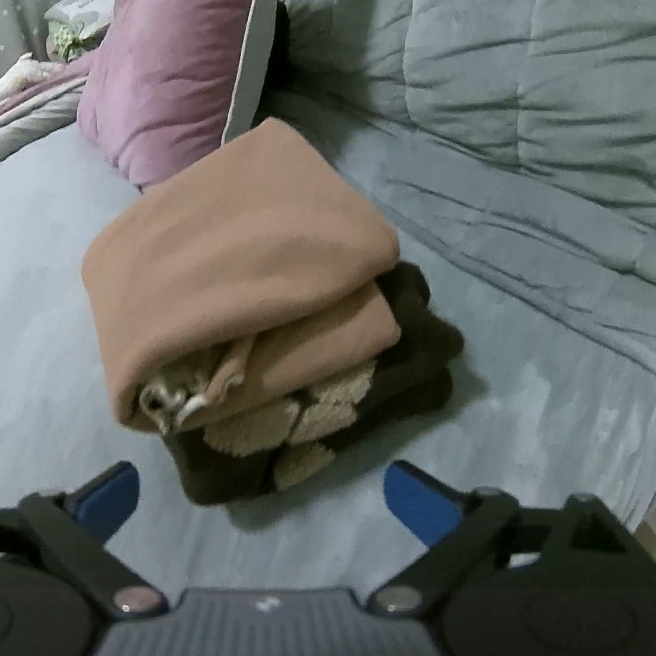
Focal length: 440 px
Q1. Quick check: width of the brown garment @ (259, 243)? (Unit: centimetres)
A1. It measures about 18.1 cm.

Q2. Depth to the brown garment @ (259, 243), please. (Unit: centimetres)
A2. Its depth is about 24.4 cm.

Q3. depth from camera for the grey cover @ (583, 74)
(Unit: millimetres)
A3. 201 mm or so.

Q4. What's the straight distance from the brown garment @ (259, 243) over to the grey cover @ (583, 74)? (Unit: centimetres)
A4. Roughly 27.2 cm.

